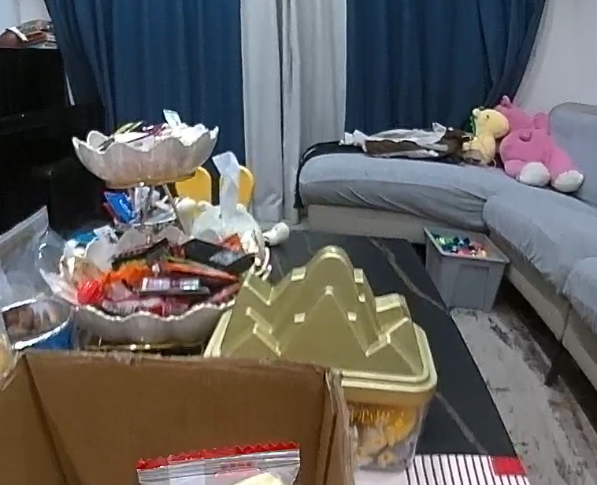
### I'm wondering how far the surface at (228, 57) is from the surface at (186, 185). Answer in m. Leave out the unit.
1.41

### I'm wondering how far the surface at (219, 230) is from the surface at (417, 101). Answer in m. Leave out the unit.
2.14

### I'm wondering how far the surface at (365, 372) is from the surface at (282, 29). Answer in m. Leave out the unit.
2.46

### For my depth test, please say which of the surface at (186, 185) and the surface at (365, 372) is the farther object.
surface at (186, 185)

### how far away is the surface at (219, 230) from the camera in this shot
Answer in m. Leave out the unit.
0.84

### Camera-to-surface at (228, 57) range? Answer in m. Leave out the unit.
2.51

